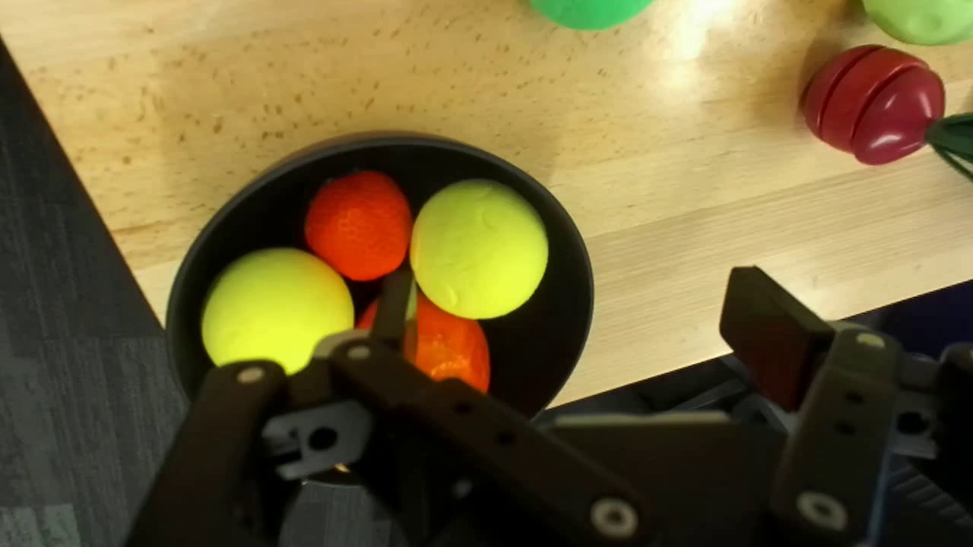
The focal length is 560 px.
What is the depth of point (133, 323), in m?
1.172
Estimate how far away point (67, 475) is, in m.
1.316
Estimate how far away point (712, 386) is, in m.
1.745
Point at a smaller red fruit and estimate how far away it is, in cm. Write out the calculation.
Location: (358, 224)
Edge pixels: (320, 189), (404, 258)
Apparent size = sqrt((404 - 320)^2 + (258 - 189)^2) = 109 px
True size: about 4.4 cm
Distance = focal length * true size / apparent size = 560 * 4.4 / 109 = 22.6 cm
